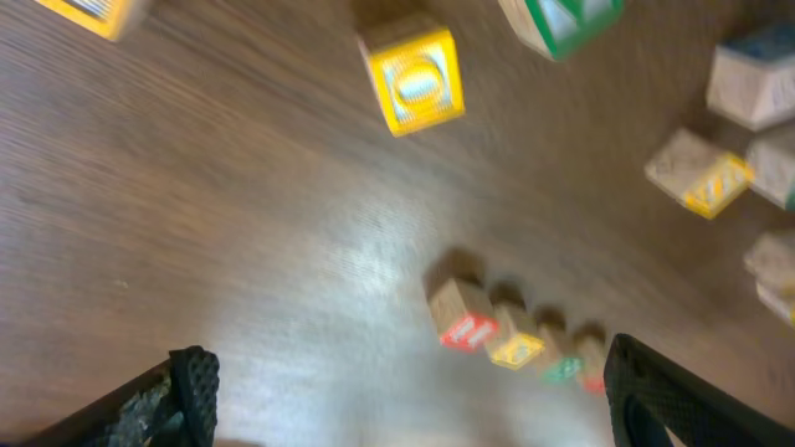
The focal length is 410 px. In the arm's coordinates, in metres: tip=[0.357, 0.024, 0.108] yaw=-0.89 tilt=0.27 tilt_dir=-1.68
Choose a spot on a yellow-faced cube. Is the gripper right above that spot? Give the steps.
Yellow-faced cube: at (106, 18)
Spot straight below the gripper: (348, 143)
Offset right in the image ≈ -0.069 m
Offset up in the image ≈ 0.062 m
Image right, in the arm's axes = (cos(yaw), sin(yaw)) = (cos(-0.89), sin(-0.89)) = (0.629, -0.777)
Image up, in the arm's axes = (-sin(yaw), cos(yaw)) = (0.777, 0.629)
Move = offset right × image right + offset up × image up = -0.069 × (0.629, -0.777) + 0.062 × (0.777, 0.629) = (0.005, 0.093) m
Target = tip + move = (0.357, 0.024) + (0.005, 0.093) = (0.362, 0.117) m
Distance to move = √(0.005² + 0.093²) = 0.093 m
Lined up (within 0.02 m)? 0.093 ≥ 0.02, so no
